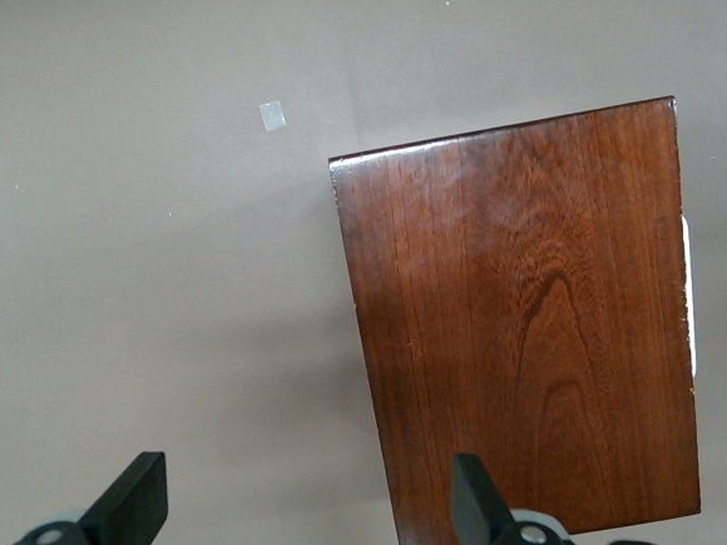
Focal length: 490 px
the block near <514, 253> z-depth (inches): 15
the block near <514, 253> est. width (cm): 25
